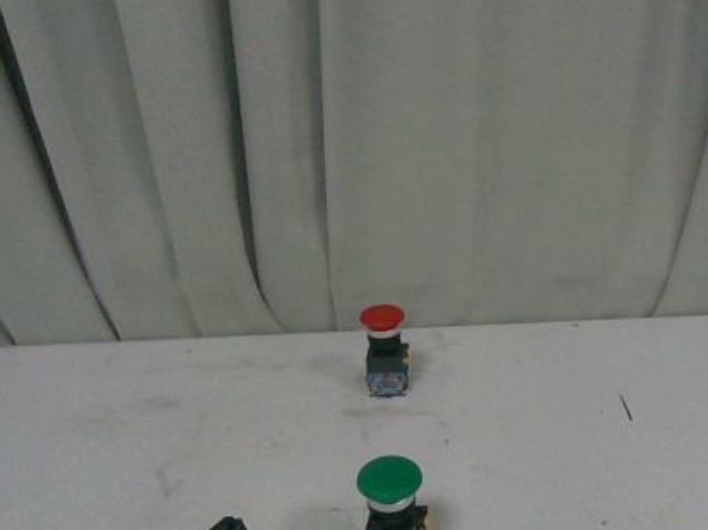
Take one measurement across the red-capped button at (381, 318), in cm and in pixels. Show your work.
Real span ≈ 3.8 cm
Edge pixels: (359, 318), (404, 318)
Apparent span = 404 - 359 = 45 px
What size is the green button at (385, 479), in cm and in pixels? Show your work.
Real span ≈ 3.7 cm
Edge pixels: (358, 479), (421, 479)
Apparent span = 421 - 358 = 63 px
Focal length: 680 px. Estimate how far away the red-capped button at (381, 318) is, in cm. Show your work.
Depth = focal length * real span / apparent span = 680 * 3.8 / 45 = 57.4 cm
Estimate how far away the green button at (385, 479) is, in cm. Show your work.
Depth = focal length * real span / apparent span = 680 * 3.7 / 63 = 39.9 cm
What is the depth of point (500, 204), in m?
0.629
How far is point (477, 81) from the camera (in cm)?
56.3
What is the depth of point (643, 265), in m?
0.676
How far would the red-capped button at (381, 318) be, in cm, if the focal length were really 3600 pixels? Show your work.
Depth = focal length * real span / apparent span = 3600 * 3.8 / 45 = 304.0 cm
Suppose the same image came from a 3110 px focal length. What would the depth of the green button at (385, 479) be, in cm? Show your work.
Depth = focal length * real span / apparent span = 3110 * 3.7 / 63 = 182.7 cm
